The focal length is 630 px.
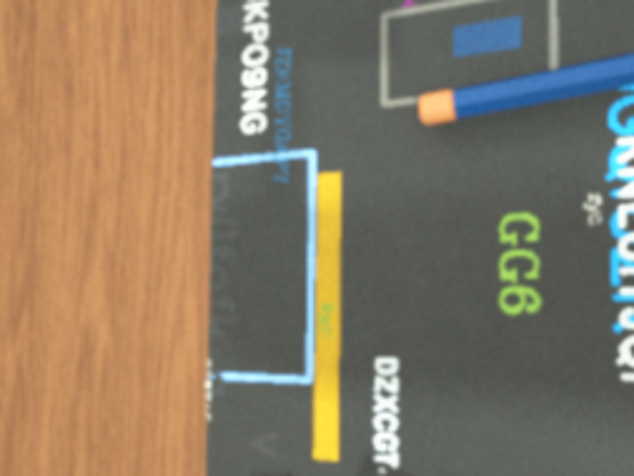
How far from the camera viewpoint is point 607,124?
8.28 inches

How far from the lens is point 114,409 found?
1097 mm

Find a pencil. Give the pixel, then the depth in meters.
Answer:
(610, 73), 0.203 meters

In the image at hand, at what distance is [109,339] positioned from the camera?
112.2 cm

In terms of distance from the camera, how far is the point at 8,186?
126.7cm

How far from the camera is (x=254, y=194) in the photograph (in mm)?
260

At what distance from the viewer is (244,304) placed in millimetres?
255
